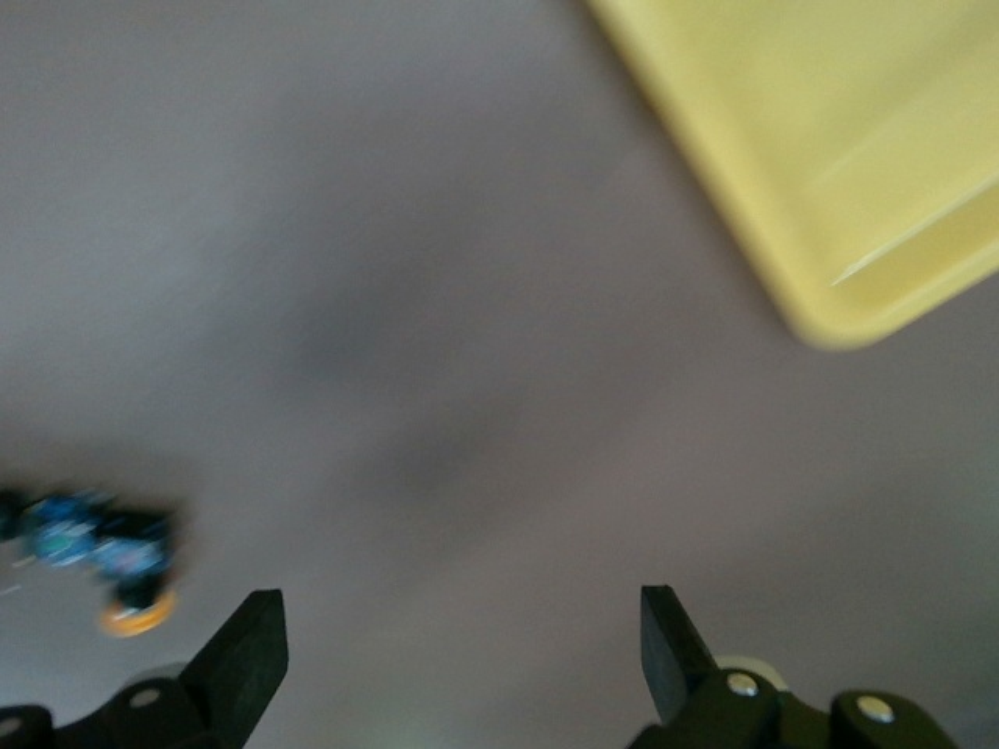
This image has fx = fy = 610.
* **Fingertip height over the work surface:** 17.6 cm.
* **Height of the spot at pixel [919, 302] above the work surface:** 2.0 cm.
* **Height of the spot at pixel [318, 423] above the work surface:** 0.0 cm.
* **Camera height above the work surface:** 28.4 cm.
